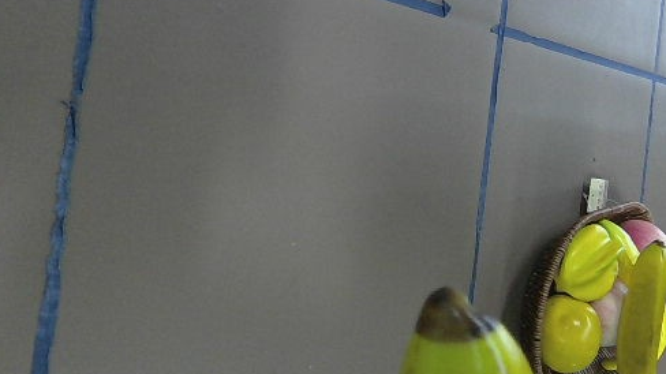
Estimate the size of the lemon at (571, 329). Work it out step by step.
Physical size ~ 7.2 cm
Endpoints: (569, 373), (574, 299)
Size in pixels = sqrt((574 - 569)**2 + (373 - 299)**2) = 74 px
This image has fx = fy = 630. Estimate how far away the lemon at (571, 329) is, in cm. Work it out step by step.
Depth = focal length * physical size / size in pixels = 630 * 7.2 / 74 = 61.3 cm
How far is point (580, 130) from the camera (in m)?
0.763
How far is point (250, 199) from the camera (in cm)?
42.8
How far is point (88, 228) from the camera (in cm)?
35.2
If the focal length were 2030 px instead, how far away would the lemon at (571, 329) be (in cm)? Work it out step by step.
Depth = focal length * physical size / size in pixels = 2030 * 7.2 / 74 = 197.5 cm
